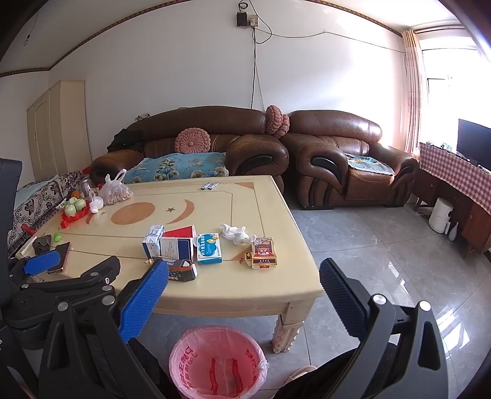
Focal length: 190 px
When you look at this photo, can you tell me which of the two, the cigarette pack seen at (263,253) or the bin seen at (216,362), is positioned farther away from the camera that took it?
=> The bin is the farther one.
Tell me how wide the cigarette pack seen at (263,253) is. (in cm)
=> Around 7.1 cm across.
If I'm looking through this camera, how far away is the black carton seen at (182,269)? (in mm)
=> The depth is 377 mm.
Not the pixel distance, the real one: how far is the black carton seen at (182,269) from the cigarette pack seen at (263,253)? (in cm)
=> Roughly 19.9 cm in a straight line.
